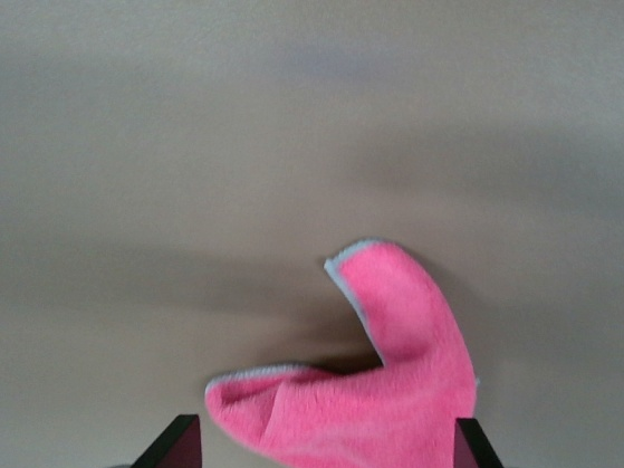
Operator: If the end effector travels 5 cm straight along where it's pointed, does it stop short of the towel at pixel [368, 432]? Yes or no?
Robot: yes
Operator: Which way in the onboard image, up or down, gets the tool pointing at the towel?
Robot: It's down.
Operator: Which way, and how far, should the hand shift sideways to be centered on the towel, in centimeters?
Robot: Roughly 1.7 cm right.
